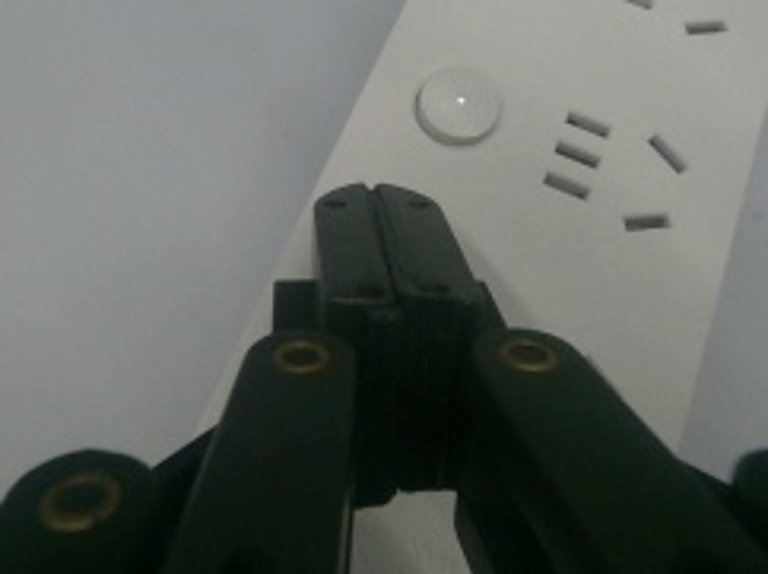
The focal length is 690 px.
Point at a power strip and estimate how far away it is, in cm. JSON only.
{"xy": [563, 99], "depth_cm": 12.0}
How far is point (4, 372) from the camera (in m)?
0.135
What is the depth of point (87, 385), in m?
0.134
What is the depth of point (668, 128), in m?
0.118
